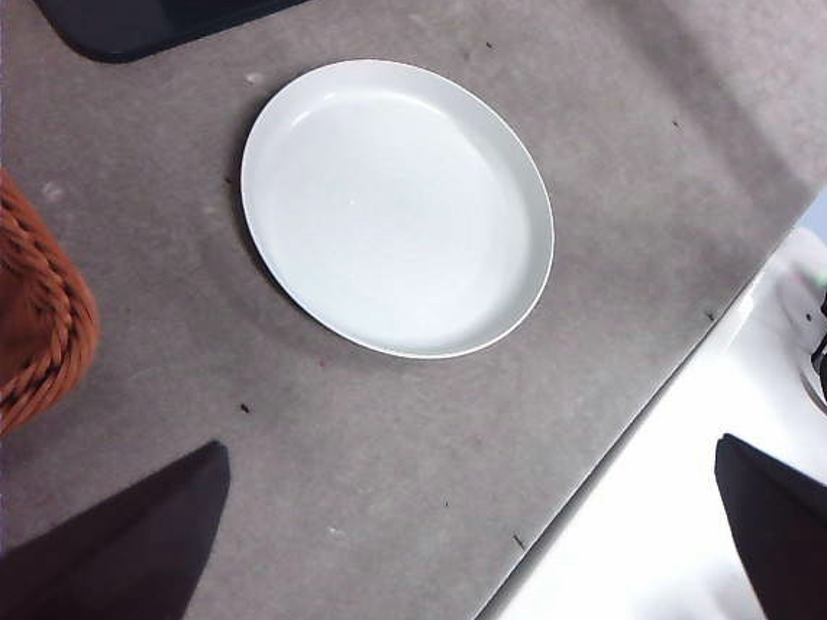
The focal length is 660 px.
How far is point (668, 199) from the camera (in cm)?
49.7
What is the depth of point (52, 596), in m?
0.078
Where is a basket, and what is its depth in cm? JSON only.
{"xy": [49, 319], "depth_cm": 24.3}
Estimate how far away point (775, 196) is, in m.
0.553
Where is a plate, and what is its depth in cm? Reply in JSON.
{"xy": [400, 218], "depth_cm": 38.8}
